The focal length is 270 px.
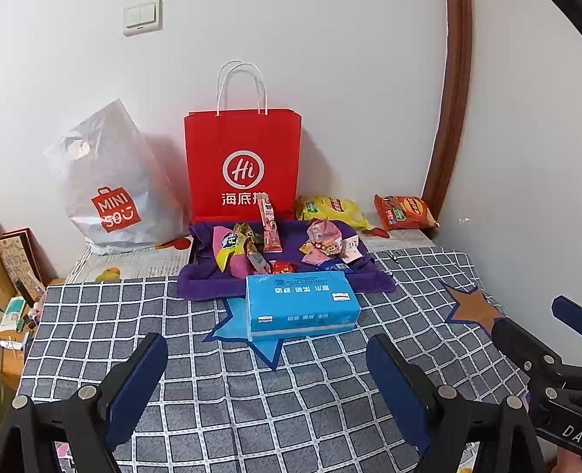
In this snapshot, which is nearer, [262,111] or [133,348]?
[133,348]

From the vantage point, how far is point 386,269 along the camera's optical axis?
52.3 centimetres

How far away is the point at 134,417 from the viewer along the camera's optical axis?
63mm

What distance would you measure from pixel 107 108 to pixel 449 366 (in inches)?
27.04

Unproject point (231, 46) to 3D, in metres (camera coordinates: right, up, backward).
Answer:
(-0.115, 0.415, -0.465)

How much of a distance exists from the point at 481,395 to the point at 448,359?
0.083m

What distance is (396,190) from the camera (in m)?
0.768

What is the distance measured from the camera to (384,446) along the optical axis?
0.229 metres

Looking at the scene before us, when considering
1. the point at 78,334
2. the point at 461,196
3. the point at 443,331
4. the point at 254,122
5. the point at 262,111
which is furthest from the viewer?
the point at 461,196

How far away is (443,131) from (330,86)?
364mm

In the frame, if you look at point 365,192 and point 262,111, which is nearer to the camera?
point 262,111

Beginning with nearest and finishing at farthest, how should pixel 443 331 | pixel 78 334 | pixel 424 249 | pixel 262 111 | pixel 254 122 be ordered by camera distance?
pixel 78 334 < pixel 443 331 < pixel 254 122 < pixel 262 111 < pixel 424 249

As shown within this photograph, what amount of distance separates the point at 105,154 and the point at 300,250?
0.420m

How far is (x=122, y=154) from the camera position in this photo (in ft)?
1.310

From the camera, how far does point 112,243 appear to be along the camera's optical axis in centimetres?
48.7

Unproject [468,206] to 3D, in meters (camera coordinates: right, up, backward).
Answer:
(0.506, 0.096, -0.643)

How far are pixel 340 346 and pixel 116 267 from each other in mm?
449

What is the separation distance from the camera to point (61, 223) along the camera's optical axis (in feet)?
1.863

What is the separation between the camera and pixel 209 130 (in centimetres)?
47.1

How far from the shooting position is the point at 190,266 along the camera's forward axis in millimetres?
430

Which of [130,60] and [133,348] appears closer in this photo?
[133,348]

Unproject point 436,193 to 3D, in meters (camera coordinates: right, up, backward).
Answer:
(0.456, 0.142, -0.751)

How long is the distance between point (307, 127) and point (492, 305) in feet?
1.912
